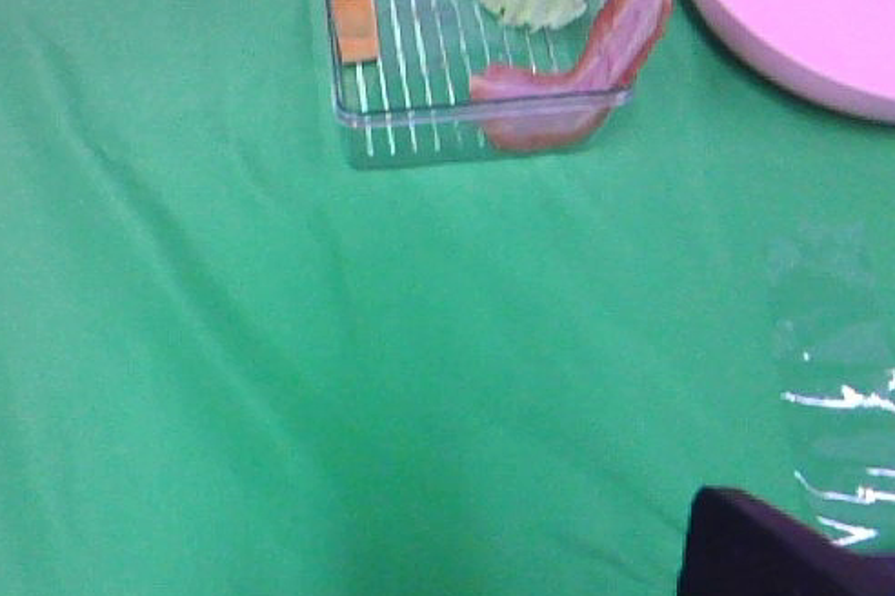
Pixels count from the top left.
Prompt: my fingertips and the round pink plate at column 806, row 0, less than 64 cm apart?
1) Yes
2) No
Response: 1

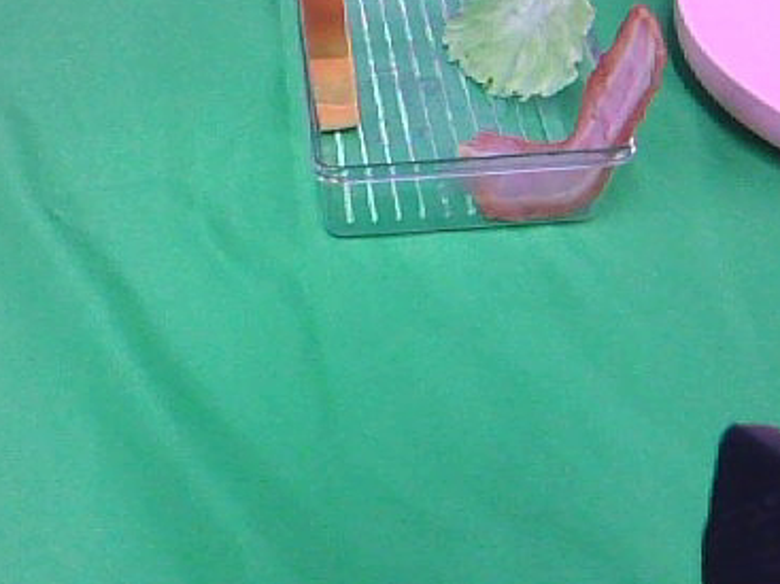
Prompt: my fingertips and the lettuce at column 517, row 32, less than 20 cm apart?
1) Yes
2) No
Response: 2

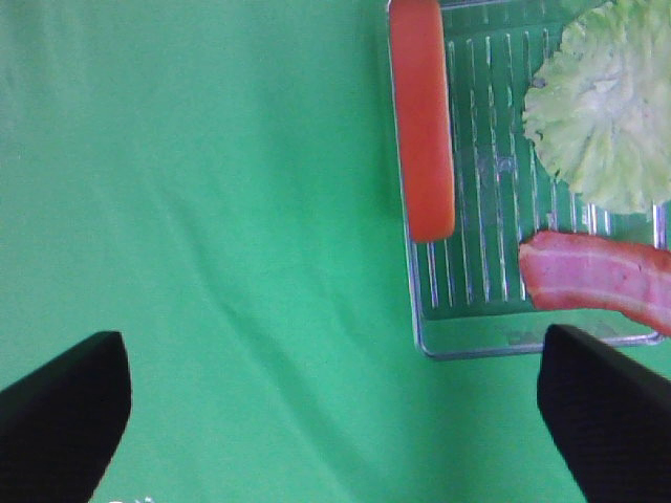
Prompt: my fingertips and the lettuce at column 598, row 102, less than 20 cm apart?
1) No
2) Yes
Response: 1

